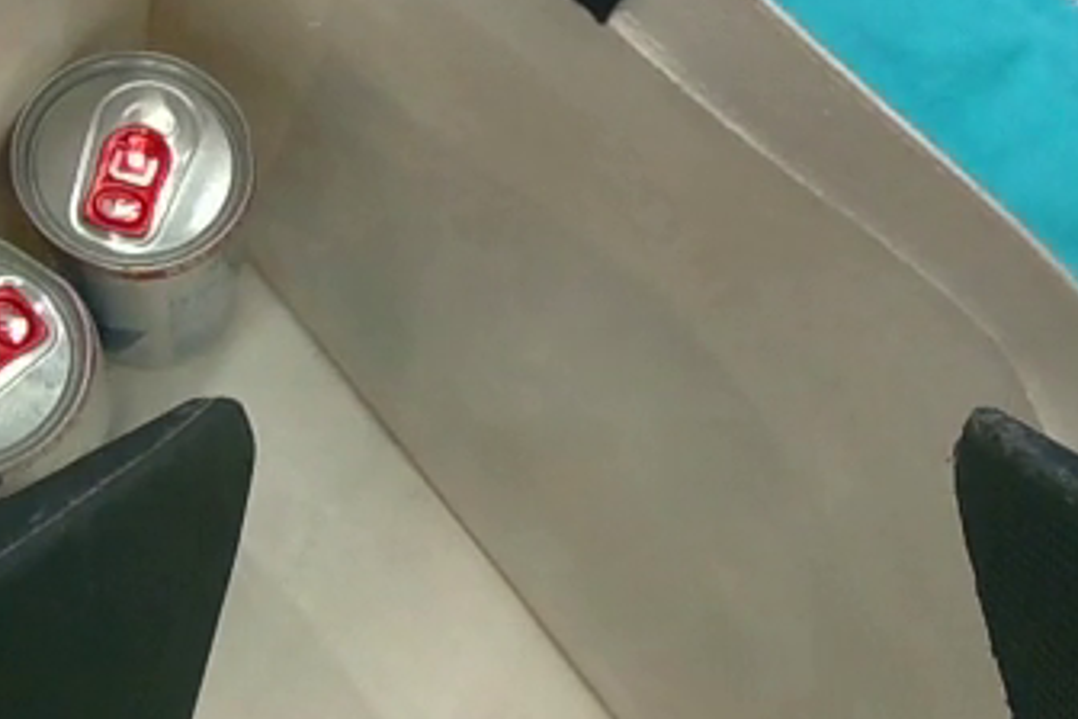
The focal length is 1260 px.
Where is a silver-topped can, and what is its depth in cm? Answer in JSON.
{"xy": [133, 142], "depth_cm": 28.0}
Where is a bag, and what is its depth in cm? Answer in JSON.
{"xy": [604, 714], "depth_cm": 41.6}
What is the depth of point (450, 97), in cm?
26.9
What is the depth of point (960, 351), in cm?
24.2
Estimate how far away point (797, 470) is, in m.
0.293
